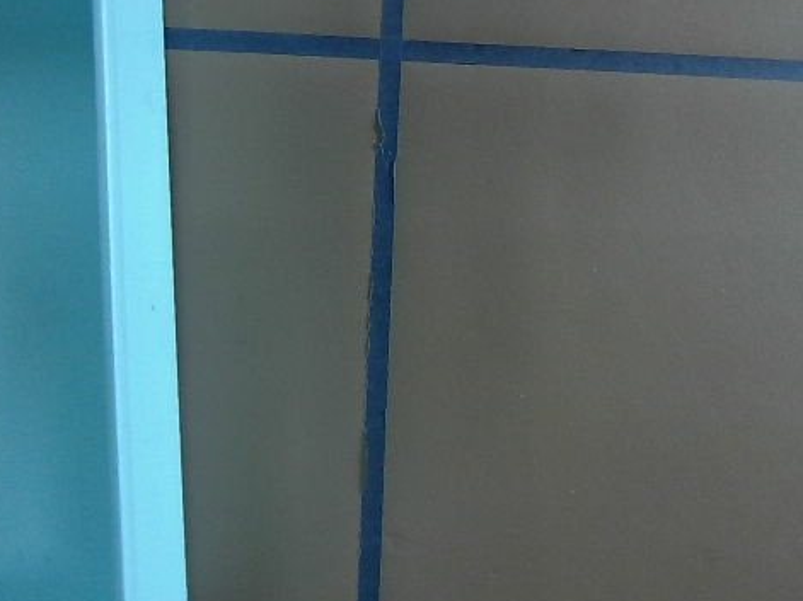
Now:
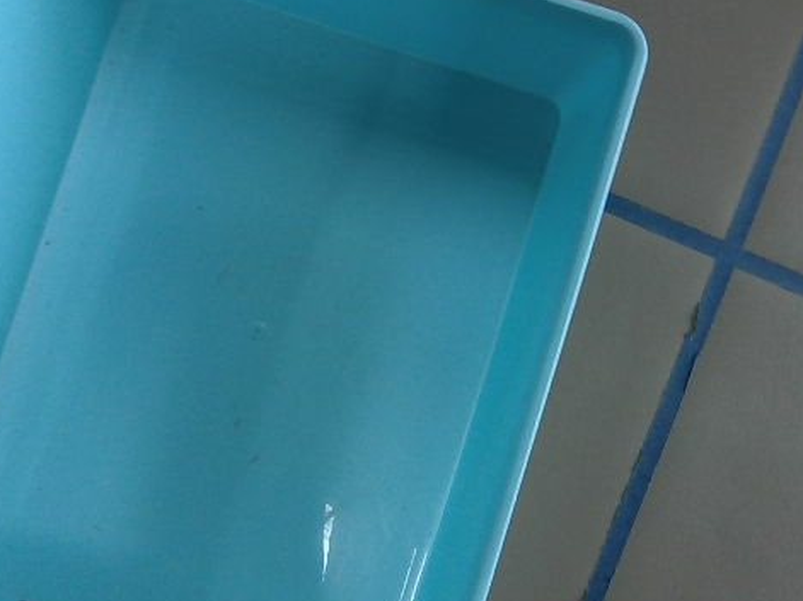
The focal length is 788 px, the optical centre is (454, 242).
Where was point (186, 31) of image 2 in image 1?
out of view
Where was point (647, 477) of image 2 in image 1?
[386, 301]
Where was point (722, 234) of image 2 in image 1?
[376, 32]
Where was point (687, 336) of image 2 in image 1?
[377, 146]
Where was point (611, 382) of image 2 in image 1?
[315, 220]
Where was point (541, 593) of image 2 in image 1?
[320, 454]
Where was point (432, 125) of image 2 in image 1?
[29, 24]
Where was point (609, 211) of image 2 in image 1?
[250, 49]
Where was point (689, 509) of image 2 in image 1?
[441, 318]
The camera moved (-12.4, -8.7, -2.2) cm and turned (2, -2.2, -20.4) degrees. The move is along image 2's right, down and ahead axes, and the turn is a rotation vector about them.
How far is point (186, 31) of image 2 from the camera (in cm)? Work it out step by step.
In image 1: out of view, so can't triangulate
Depth ≈ 38.5 cm
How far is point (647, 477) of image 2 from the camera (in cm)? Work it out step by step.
In image 1: (386, 301)
Lens distortion: small
Without the rotation = (386, 301) rotated by (-2, 2.2, 20.4) degrees = (395, 306)
Parallax in x = 395 - 647 = -252 px
Pixels from centre = 395 - 454 = -59 px
Depth = (focal length · move right - pixels from centre · move ahead) / parallax = (788 · (-12.4) - (-59) · (-2.2)) / (-252) = (-9771.2 - 129.8) / (-252) = -9901 / (-252) = 39.3 cm
